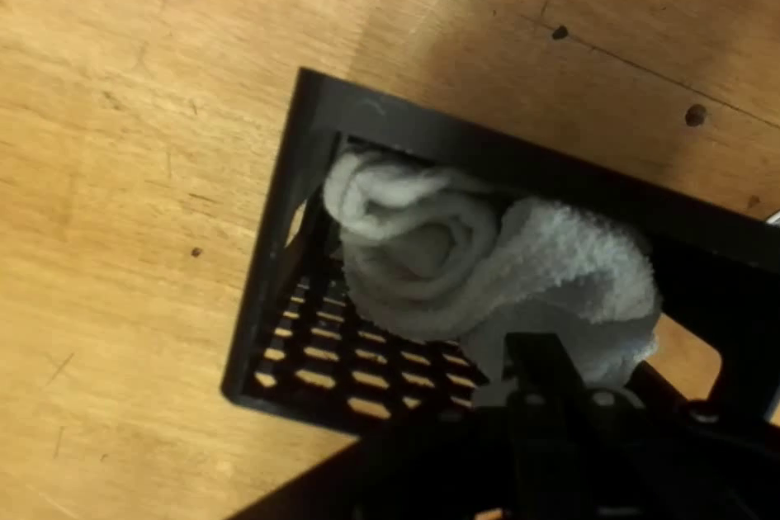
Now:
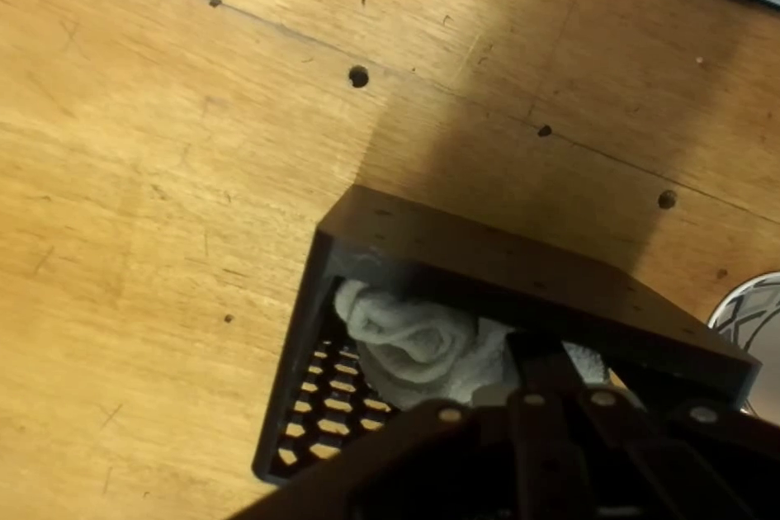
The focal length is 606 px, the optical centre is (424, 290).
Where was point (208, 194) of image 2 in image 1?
[170, 103]
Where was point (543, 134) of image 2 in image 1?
[558, 37]
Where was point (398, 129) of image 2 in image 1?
[392, 28]
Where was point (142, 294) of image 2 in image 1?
[94, 223]
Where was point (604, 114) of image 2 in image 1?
[627, 13]
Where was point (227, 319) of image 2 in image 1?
[194, 252]
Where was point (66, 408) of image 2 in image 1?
[8, 359]
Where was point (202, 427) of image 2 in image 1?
[168, 379]
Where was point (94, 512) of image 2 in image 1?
[44, 478]
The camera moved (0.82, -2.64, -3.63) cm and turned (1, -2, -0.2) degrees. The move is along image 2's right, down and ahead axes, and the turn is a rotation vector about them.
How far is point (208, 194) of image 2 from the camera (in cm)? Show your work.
In image 1: (170, 103)
Lens distortion: small
Without the rotation = (170, 103) rotated by (-1, 2, 0.2) degrees = (196, 116)
Shift in y = 116 - 194 = -78 px
Pixels from centre = 116 - 290 = -174 px
Depth = (focal length * move down - pixels from centre * move ahead) / shift = (606 * (-2.64) - (-174) * (-3.63)) / (-78) = (-1599.84 - 631.62) / (-78) = -2231.46 / (-78) = 28.6 cm
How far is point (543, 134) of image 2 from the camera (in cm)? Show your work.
In image 1: (558, 37)
Lens distortion: small
Without the rotation = (558, 37) rotated by (-1, 2, 0.2) degrees = (580, 48)
Shift in y = 48 - 134 = -86 px
Pixels from centre = 48 - 290 = -242 px
Depth = (focal length * move down - pixels from centre * move ahead) / shift = (606 * (-2.64) - (-242) * (-3.63)) / (-86) = (-1599.84 - 878.46) / (-86) = -2478.3 / (-86) = 28.8 cm
